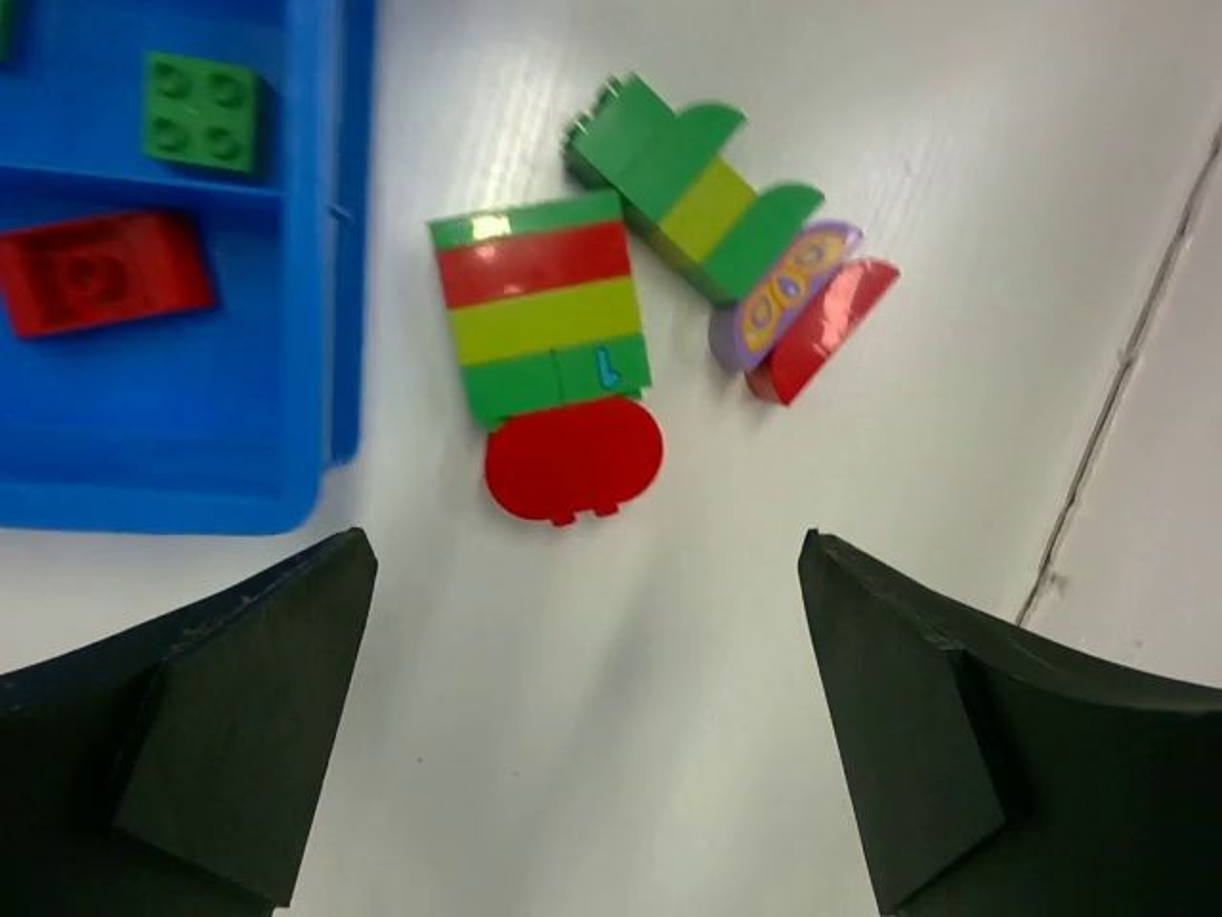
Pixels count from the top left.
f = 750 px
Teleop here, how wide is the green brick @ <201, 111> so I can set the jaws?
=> 1.3 inches.
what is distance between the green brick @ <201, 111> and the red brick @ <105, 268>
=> 2.3 inches.
